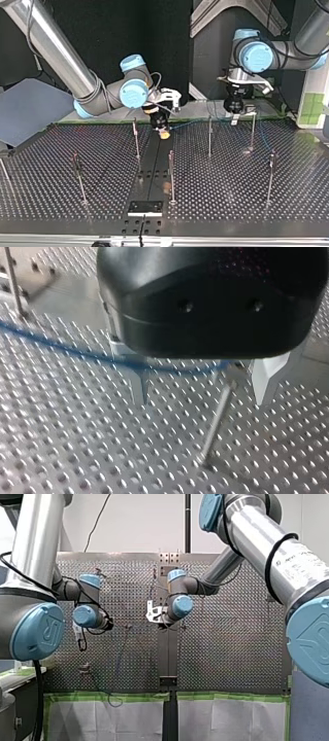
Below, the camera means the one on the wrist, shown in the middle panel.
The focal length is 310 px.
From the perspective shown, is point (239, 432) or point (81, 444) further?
point (239, 432)

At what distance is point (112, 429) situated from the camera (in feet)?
1.055

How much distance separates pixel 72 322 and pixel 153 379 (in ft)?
0.505

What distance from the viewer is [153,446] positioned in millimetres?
311

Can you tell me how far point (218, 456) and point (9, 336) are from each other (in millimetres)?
298

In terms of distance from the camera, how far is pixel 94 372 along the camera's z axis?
1.244ft

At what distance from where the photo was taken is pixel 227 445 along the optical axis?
0.326 metres

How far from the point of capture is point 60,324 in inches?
17.30

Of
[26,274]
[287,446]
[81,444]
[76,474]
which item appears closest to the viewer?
[76,474]

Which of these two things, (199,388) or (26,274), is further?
(26,274)

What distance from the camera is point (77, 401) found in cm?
34.2

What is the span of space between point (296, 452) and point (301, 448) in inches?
0.40

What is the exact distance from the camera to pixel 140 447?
1.014 ft

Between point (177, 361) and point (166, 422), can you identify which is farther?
point (177, 361)

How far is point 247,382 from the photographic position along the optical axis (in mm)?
401

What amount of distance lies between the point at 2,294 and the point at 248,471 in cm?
41.3

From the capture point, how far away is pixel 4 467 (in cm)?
27.9

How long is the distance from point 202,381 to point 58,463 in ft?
0.623

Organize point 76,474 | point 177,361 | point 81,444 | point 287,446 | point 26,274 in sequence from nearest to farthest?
point 76,474 → point 81,444 → point 287,446 → point 177,361 → point 26,274

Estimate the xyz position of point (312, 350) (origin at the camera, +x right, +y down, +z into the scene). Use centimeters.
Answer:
(22.8, -3.1, 47.6)

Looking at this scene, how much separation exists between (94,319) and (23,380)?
5.67 inches

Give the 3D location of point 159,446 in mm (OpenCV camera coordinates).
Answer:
(-5, 76, 312)

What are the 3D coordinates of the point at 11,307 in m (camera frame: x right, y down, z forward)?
(-0.213, -0.088, 0.452)
